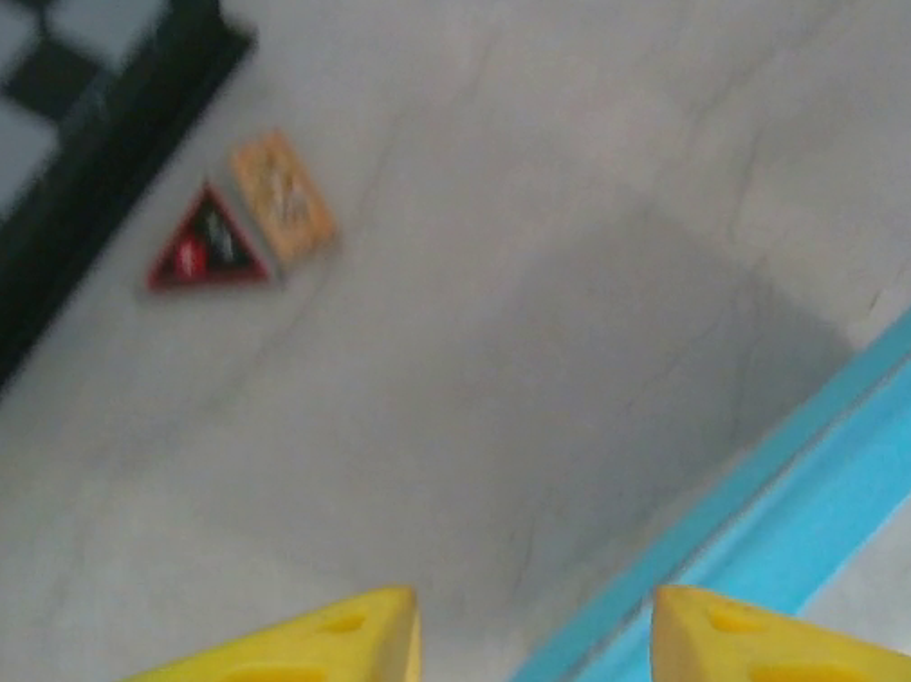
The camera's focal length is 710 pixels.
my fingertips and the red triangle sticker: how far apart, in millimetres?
286
